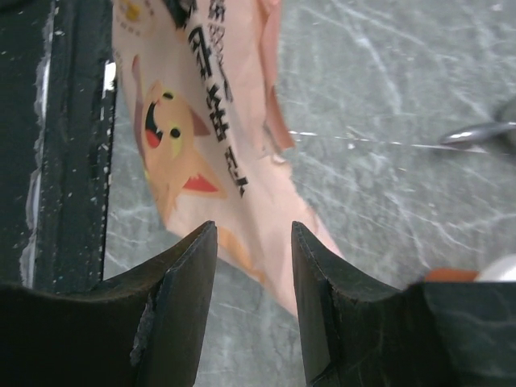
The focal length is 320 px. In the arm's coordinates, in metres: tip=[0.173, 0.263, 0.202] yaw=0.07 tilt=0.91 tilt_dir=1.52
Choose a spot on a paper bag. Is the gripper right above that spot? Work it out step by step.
Paper bag: pixel (196, 60)
Going straight down, the gripper lands at: (244, 224)
Error right in the picture: about -0.028 m
Error up in the picture: about 0.090 m
Picture right, in the arm's axes = (cos(yaw), sin(yaw)) = (cos(0.07), sin(0.07)) = (0.998, 0.070)
Picture up, in the arm's axes = (-sin(yaw), cos(yaw)) = (-0.070, 0.998)
Move = error right * picture right + error up * picture up = -0.028 * (0.998, 0.070) + 0.090 * (-0.070, 0.998) = (-0.034, 0.088) m
Goal = tip + move = (0.173, 0.263) + (-0.034, 0.088) = (0.139, 0.351) m
Length of the move = sqrt((-0.034)^2 + 0.088^2) = 0.094 m
Lined up (within 0.02 m)? 0.094 >= 0.02, so no
